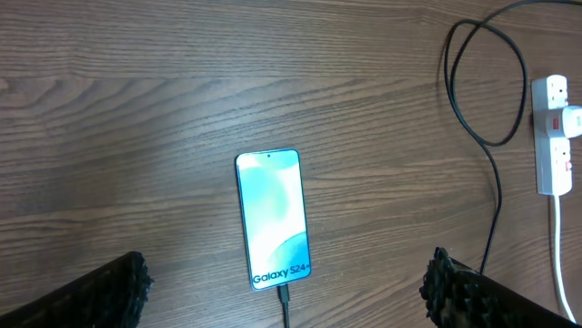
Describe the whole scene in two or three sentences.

A smartphone with a bright, pale blue and white screen lies face up on a brown wood-grain surface, with a dark cable at its lower end. To the right are a looped black cable and a white power strip with a white plug in it and a white cord. Dark gripper fingers reach in from the lower left and lower right corners.

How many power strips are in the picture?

One

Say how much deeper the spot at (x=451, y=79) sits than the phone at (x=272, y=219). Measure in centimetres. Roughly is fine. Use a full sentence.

How much farther the spot at (x=451, y=79) is than the phone at (x=272, y=219) from the camera: 10 centimetres.

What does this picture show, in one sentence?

It shows a smartphone lying on a wood-grain surface between two dark gripper fingers, with cables and a white power strip off to the right.

